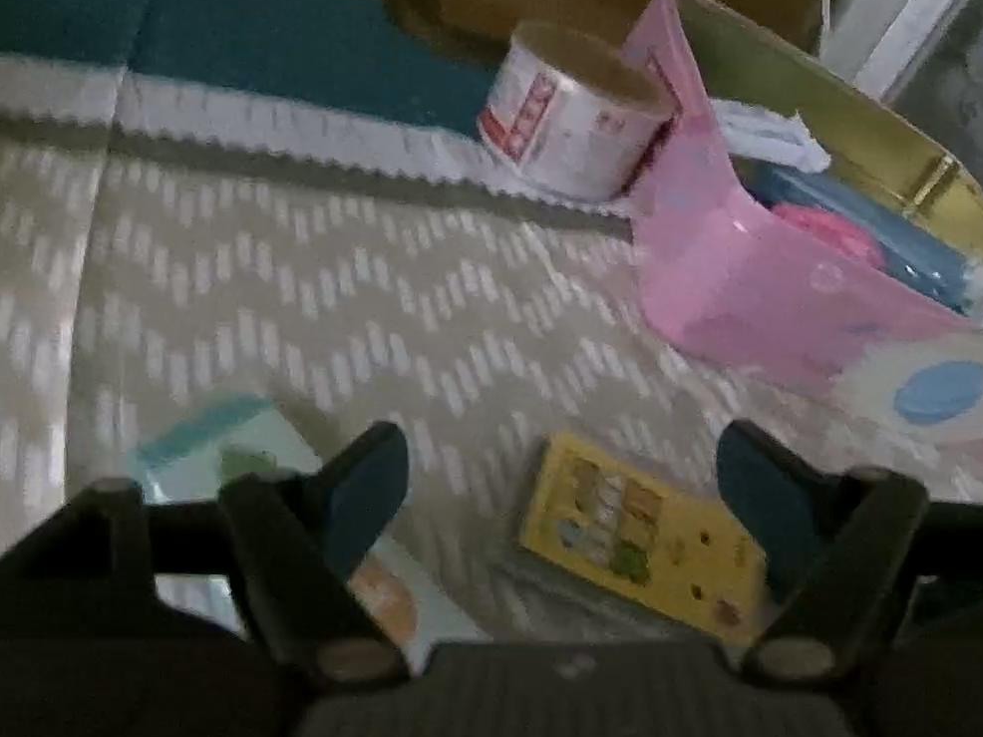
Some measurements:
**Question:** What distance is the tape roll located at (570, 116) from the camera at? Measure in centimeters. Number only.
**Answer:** 31.8

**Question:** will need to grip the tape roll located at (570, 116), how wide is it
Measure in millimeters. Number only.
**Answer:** 76

